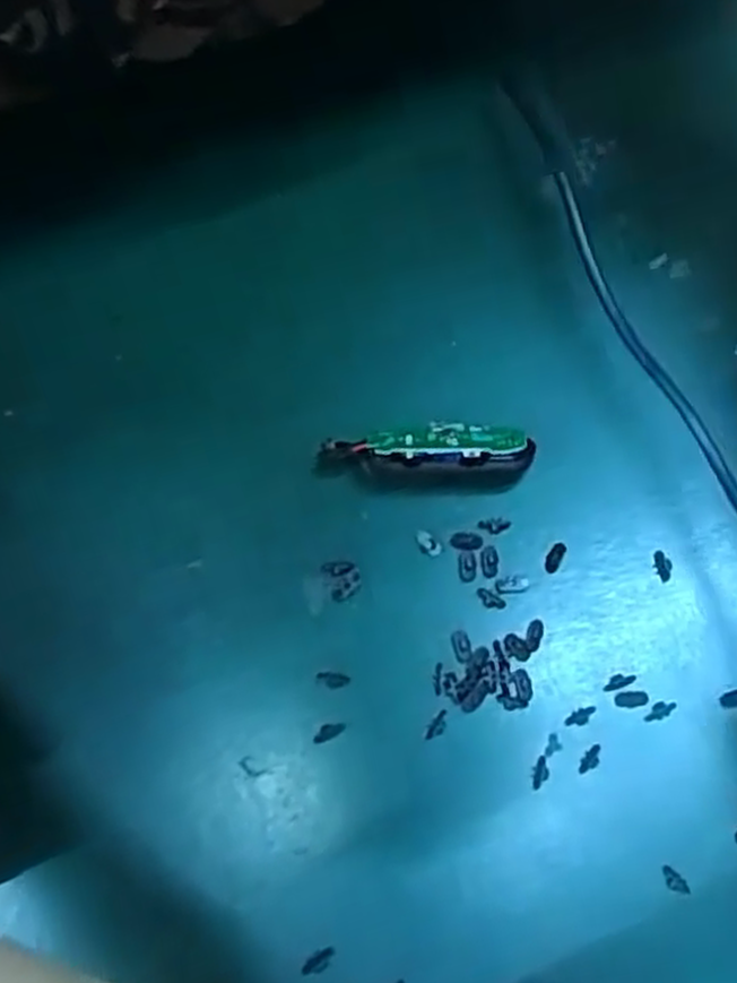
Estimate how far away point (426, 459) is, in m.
0.24
